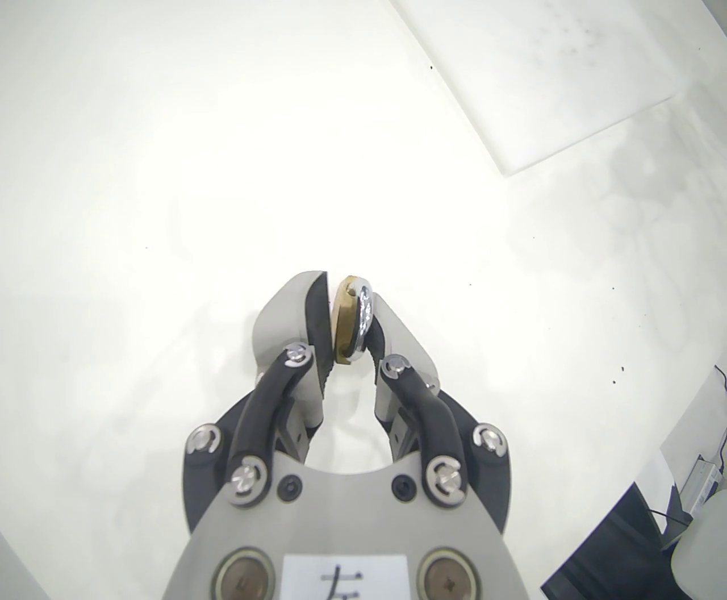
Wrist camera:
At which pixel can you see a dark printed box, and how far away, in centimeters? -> No dark printed box visible
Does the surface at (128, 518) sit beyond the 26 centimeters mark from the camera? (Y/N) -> N
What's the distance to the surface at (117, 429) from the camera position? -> Roughly 13.7 centimeters
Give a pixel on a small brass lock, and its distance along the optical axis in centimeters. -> (344, 329), 11.2 centimeters
